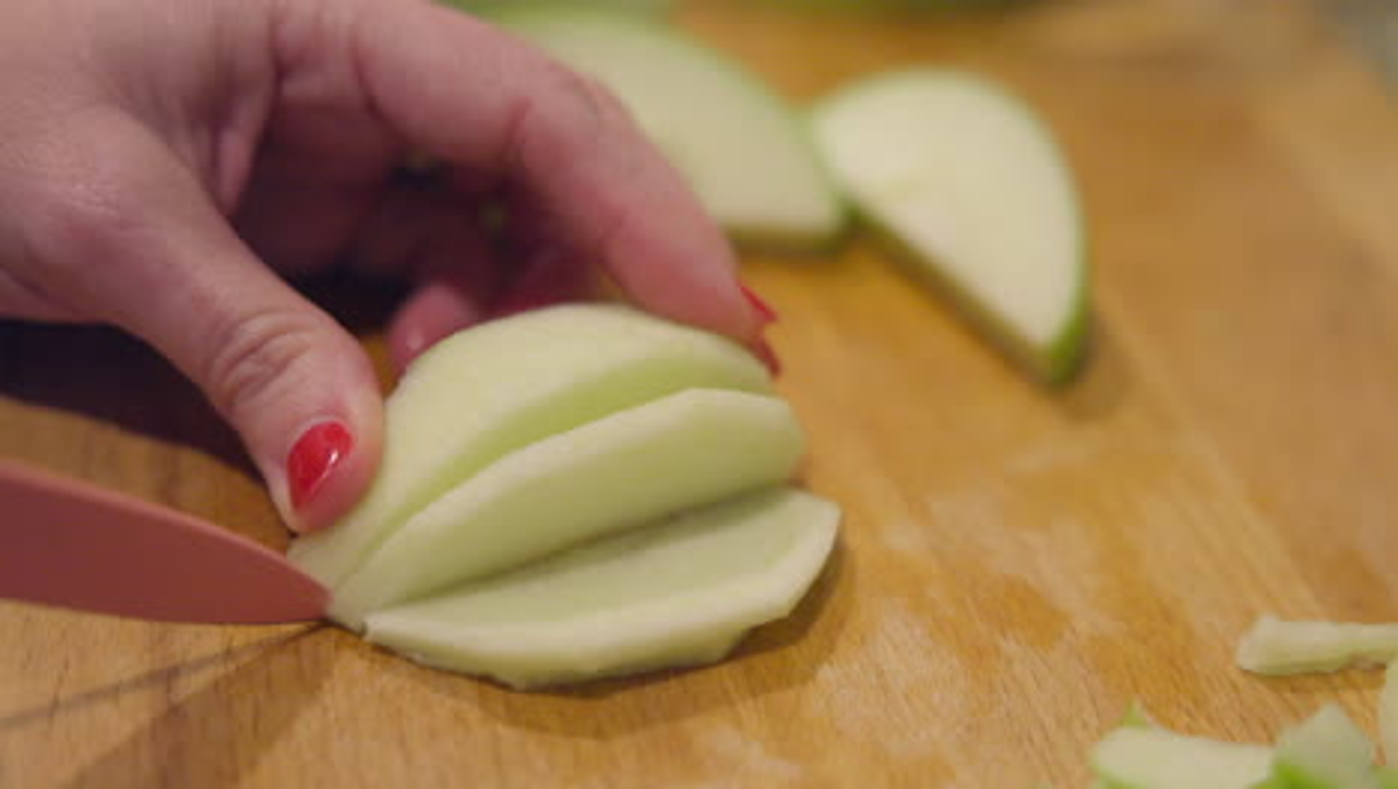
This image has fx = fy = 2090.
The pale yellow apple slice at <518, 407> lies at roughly 10 inches from the camera.
